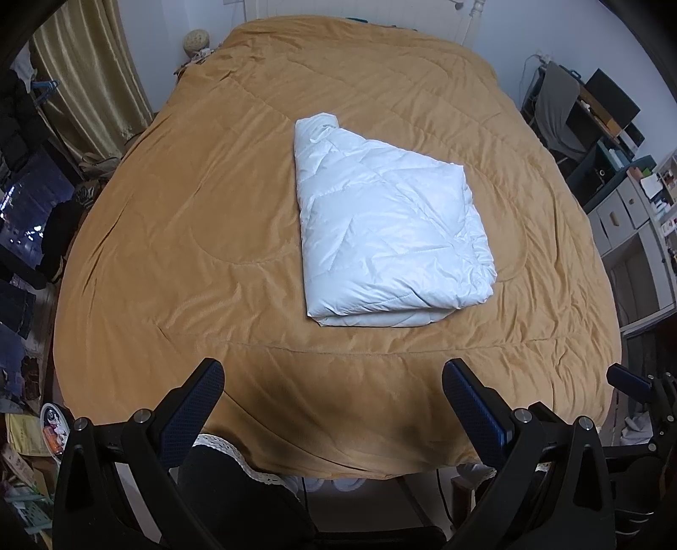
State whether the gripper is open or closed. The gripper is open.
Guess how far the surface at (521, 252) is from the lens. 48.4 cm, roughly.
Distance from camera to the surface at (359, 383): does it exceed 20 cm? yes
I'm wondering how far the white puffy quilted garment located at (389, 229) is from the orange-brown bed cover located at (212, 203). Roughly 36.0 cm.
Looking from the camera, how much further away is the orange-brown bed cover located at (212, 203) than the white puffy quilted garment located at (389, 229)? About 12.8 cm.
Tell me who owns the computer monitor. Can't tell from the photo.
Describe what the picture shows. A folded white quilted item lies on a bed with an orange-brown cover in a cluttered bedroom, with black gripper parts in the foreground.
